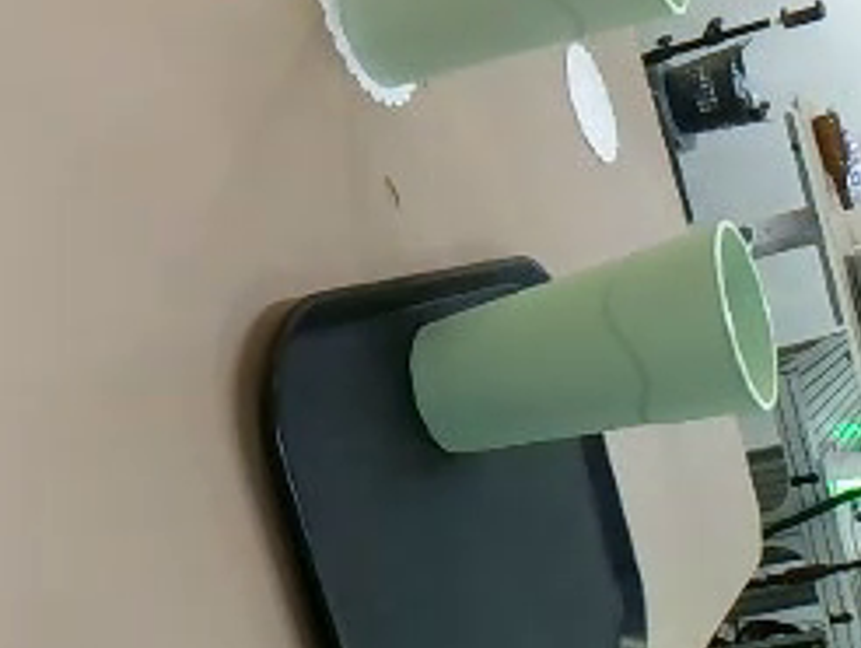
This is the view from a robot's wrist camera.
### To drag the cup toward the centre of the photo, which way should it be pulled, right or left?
left

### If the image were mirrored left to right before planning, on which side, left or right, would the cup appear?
left

